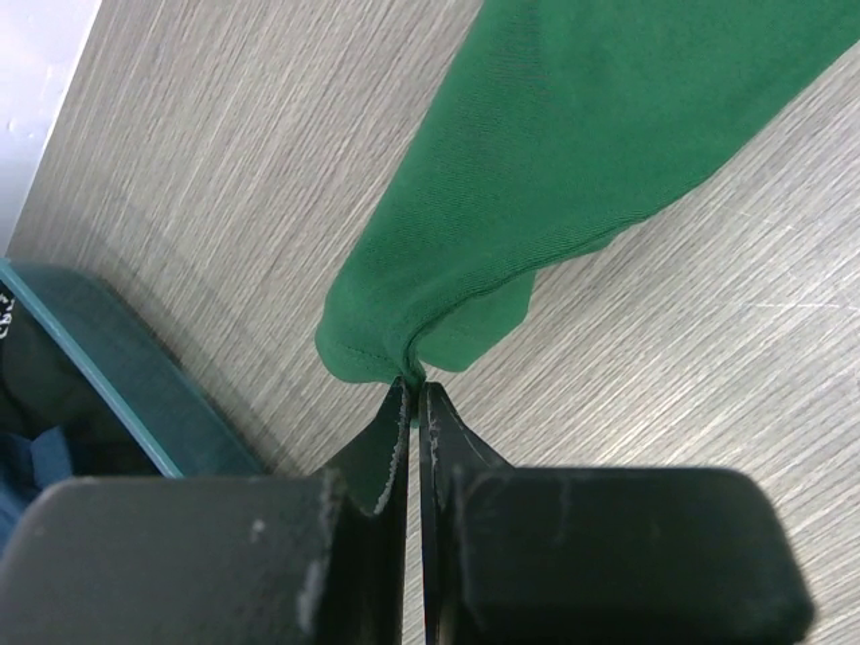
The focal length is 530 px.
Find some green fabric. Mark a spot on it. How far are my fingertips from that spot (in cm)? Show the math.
Where the fingertips would meet: at (419, 390), depth ≈ 14.9 cm
Green fabric: at (581, 113), depth ≈ 20.4 cm
Ahead = object depth - fingertip depth = 20.4 - 14.9 = 5.5 cm
Right of the fingertips ≈ 6.2 cm
Down from the fingertips ≈ -10.0 cm
Distance = sqrt(ahead^2 + right^2 + down^2) = sqrt(5.5^2 + 6.2^2 + (-10.0)^2) = 13.0 cm
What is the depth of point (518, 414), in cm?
24.8
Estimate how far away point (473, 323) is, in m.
0.229
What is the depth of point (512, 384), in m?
0.246
